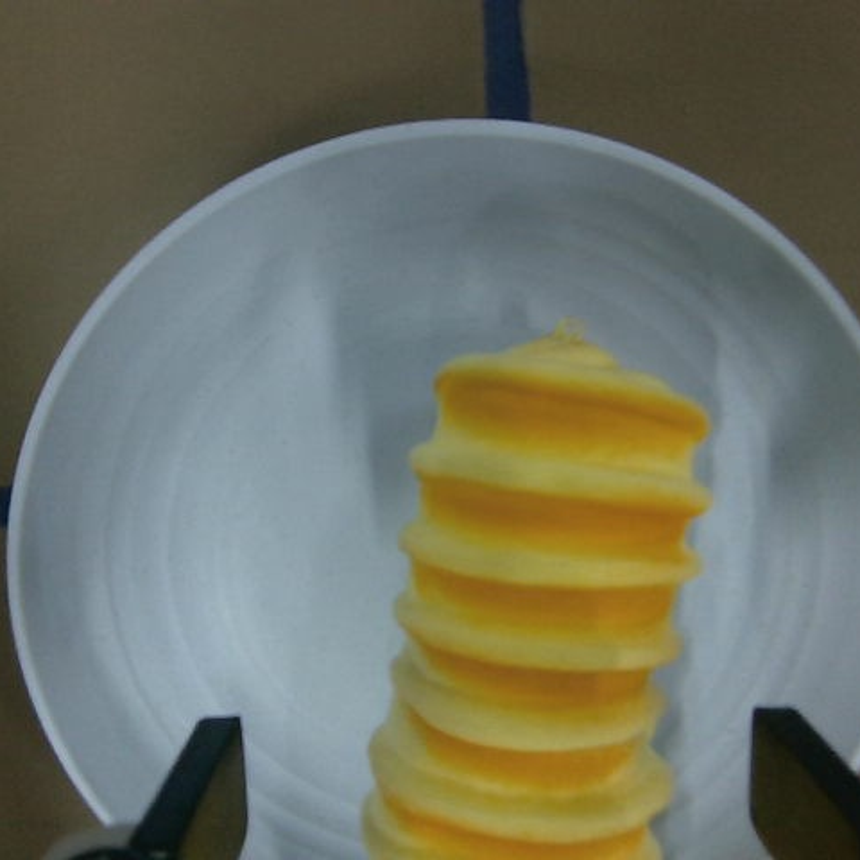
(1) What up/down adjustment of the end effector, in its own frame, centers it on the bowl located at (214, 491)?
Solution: It's 0.036 m up in the gripper's frame.
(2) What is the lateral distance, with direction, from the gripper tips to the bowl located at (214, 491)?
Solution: About 0.067 m to the left, I think.
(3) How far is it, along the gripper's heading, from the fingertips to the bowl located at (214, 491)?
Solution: The bowl located at (214, 491) is 0.057 m ahead.
